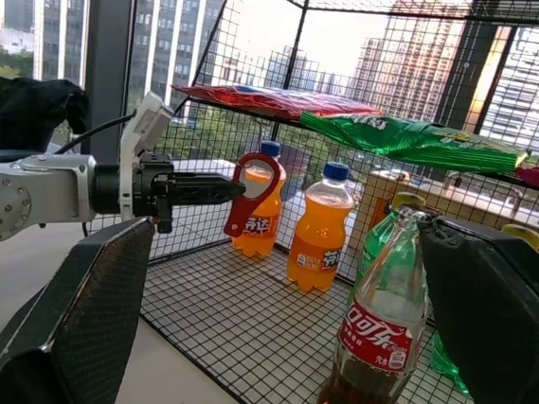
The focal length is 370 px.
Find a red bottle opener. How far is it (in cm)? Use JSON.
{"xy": [245, 203], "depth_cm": 36.8}
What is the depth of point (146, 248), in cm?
9.9
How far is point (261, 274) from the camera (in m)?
0.468
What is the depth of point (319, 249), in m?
0.426
